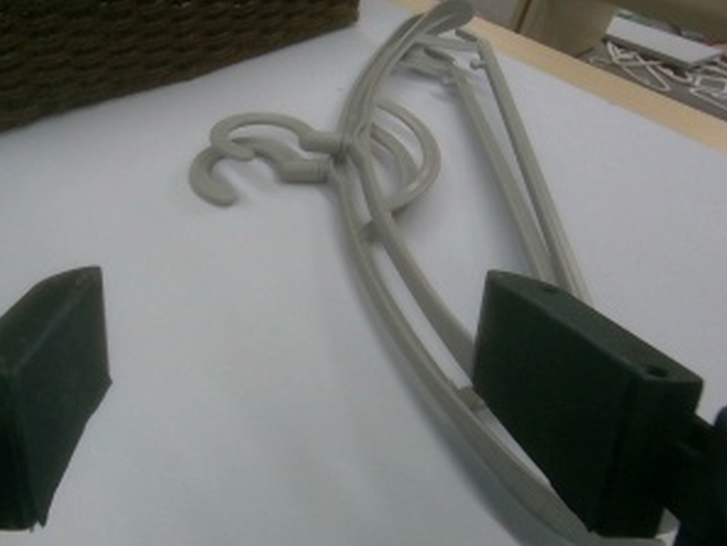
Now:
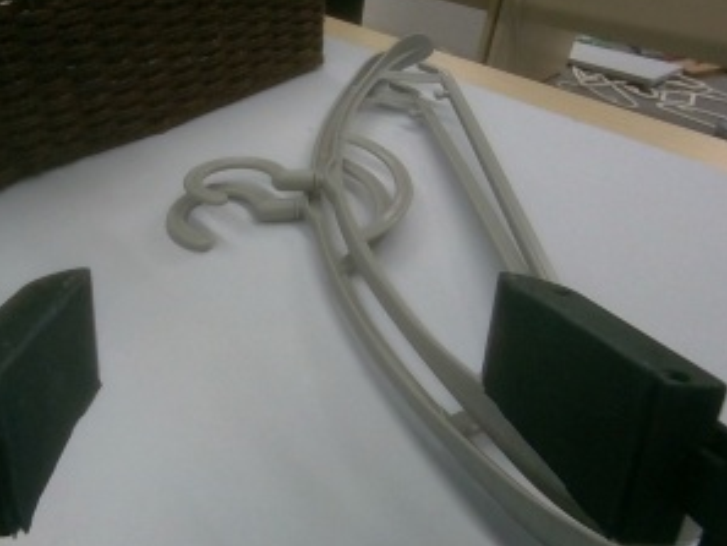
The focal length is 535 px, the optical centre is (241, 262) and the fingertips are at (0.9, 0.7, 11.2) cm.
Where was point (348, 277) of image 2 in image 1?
[369, 245]
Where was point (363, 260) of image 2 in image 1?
[385, 230]
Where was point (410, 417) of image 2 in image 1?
[419, 388]
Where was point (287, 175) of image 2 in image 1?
[315, 135]
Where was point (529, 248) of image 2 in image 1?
[551, 230]
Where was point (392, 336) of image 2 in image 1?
[409, 309]
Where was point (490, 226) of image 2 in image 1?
[514, 204]
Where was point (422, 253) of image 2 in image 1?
[444, 226]
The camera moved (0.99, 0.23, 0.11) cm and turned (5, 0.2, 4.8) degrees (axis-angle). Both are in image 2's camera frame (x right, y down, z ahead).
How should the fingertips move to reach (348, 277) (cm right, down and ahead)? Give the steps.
Same point in image 1: (369, 245)
Lens distortion: small
Corrected for the turn = (369, 245) rotated by (-5, -0.2, -4.8) degrees = (367, 281)
Shift in x = 367 - 348 = 19 px
Pixels from centre = 367 - 241 = 126 px
Depth = (focal length · move right - pixels from centre · move ahead) / shift = (535 · 0.99 - 126 · 0.11) / 19 = (529.65 - 13.86) / 19 = 515.79 / 19 = 27.1 cm
Right of the camera = (x - centre x) · depth / focal length = (348 - 241) · 27.1 / 535 = 5.4 cm
Down from the camera = (y - centre y) · depth / focal length = (277 - 262) · 27.1 / 535 = 0.8 cm
Offset = (right, down, depth) - fingertips = (5.4, 0.8, 27.1) - (0.9, 0.7, 11.2) = (4.5, 0.1, 15.9) cm
Is that point where the fingertips would close? no
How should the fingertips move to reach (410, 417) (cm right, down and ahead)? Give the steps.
Same point in image 1: (419, 388)
Lens distortion: small
Corrected for the turn = (419, 388) rotated by (-5, -0.2, -4.8) degrees = (433, 422)
Shift in x = 433 - 410 = 23 px
Pixels from centre = 433 - 241 = 192 px
Depth = (focal length · move right - pixels from centre · move ahead) / shift = (535 · 0.99 - 192 · 0.11) / 23 = (529.65 - 21.12) / 23 = 508.53 / 23 = 22.1 cm
Right of the camera = (x - centre x) · depth / focal length = (410 - 241) · 22.1 / 535 = 7.0 cm
Down from the camera = (y - centre y) · depth / focal length = (417 - 262) · 22.1 / 535 = 6.4 cm
Offset = (right, down, depth) - fingertips = (7.0, 6.4, 22.1) - (0.9, 0.7, 11.2) = (6.1, 5.7, 10.9) cm
Is that point where the fingertips would close? no
